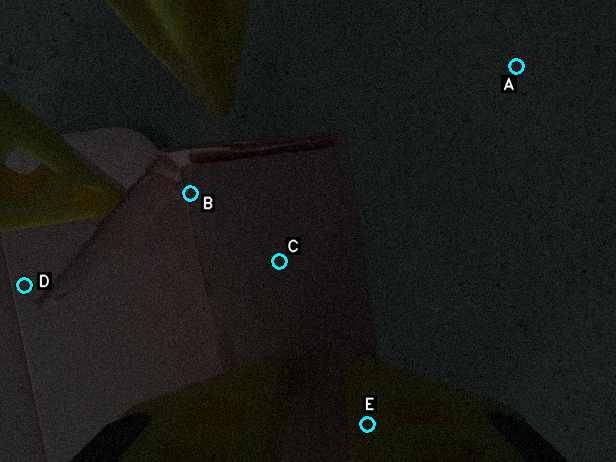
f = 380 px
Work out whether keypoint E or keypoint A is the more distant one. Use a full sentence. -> Of keypoint E and keypoint A, the one sitting further away is keypoint A.
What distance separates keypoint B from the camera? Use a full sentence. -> The estimated depth of keypoint B from the camera is 3 in.
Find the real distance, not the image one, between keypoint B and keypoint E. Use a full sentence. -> From keypoint B to keypoint E it is 2 in.
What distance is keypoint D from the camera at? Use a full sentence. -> The z-distance from the camera to keypoint D is 8 in.
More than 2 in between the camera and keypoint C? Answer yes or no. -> Yes
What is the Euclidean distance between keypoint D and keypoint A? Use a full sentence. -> The estimated distance from keypoint A to keypoint D is 11 in.
